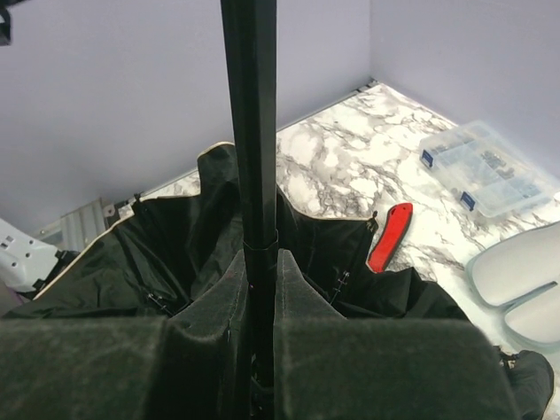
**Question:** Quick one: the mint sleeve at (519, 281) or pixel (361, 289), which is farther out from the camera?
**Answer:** The mint sleeve at (519, 281).

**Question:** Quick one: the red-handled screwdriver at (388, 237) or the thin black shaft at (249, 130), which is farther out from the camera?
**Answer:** The red-handled screwdriver.

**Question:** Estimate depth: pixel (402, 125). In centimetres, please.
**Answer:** 75.8 centimetres.

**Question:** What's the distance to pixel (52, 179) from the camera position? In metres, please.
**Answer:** 0.714 metres.

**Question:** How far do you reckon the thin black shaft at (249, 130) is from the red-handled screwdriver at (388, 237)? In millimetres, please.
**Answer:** 528 millimetres.

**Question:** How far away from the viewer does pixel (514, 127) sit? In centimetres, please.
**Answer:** 61.4 centimetres.

